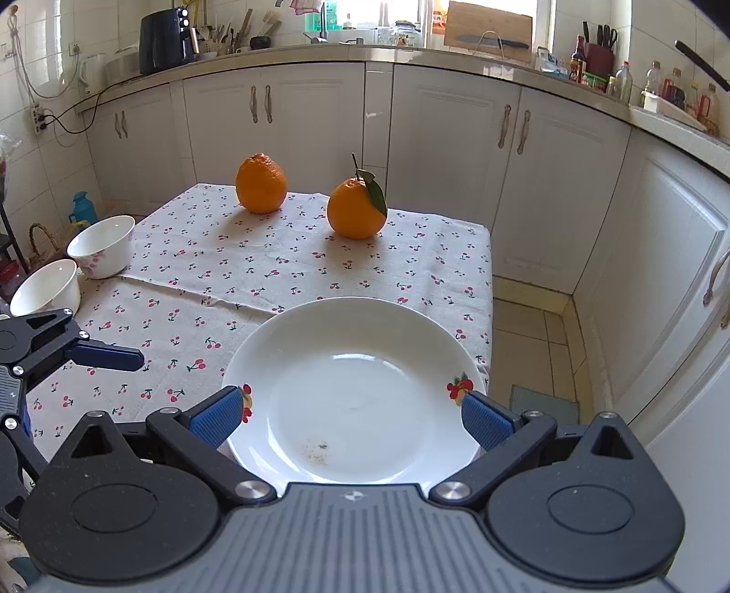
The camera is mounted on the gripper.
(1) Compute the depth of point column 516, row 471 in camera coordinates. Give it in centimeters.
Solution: 6.5cm.
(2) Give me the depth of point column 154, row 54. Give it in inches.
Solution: 36.1in.
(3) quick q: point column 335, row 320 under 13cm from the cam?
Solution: No.
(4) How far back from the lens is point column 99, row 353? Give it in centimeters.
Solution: 17.7cm.
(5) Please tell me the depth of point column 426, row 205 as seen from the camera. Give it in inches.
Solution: 42.2in.
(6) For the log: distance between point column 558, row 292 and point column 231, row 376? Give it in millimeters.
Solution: 1220mm.
